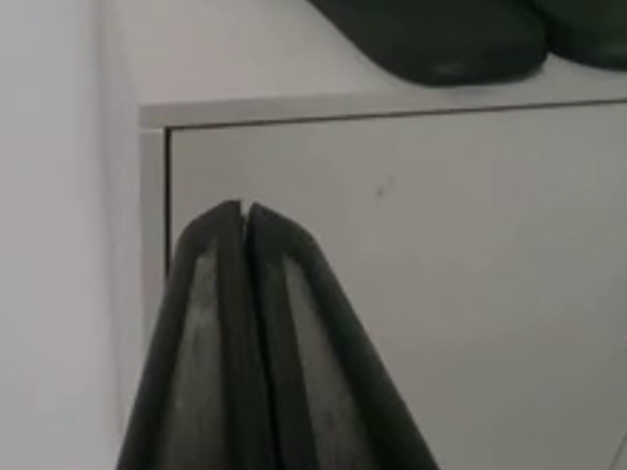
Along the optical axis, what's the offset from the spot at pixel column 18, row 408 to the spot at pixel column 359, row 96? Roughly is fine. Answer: about -15 inches
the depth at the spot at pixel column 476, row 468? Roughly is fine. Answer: about 18 inches
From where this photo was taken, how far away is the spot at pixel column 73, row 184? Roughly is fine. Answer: about 24 inches
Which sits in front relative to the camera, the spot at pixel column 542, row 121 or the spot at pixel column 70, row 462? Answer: the spot at pixel column 542, row 121
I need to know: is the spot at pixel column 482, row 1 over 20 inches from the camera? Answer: no
